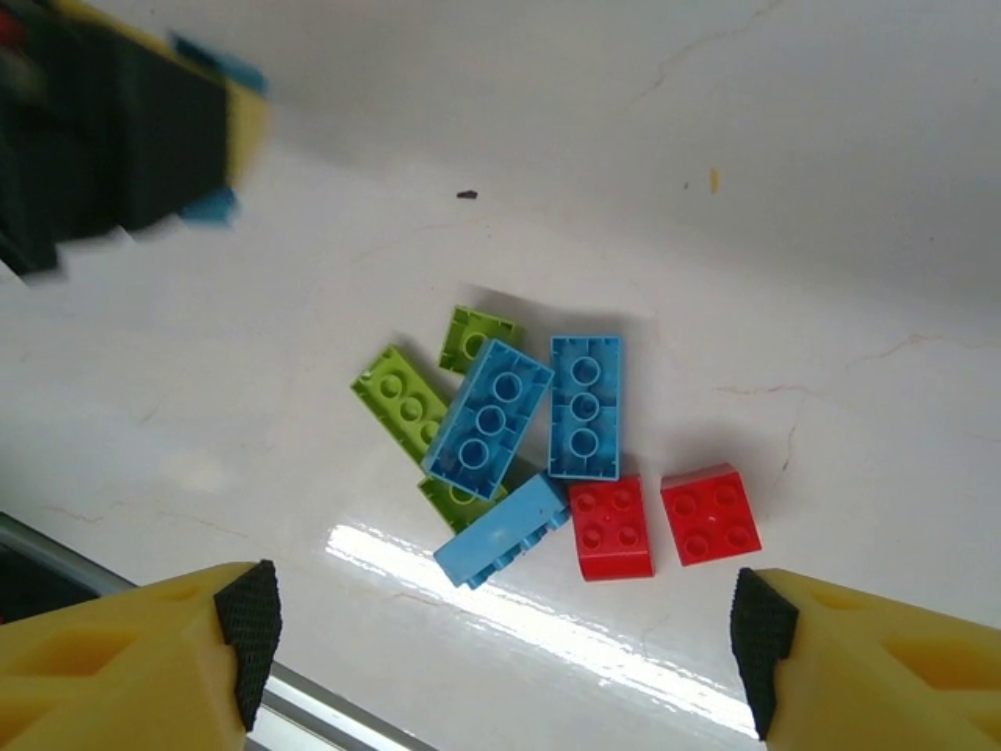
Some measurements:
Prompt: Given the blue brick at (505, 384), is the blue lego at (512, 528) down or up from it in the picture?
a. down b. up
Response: a

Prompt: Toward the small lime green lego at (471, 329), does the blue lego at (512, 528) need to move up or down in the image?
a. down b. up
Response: b

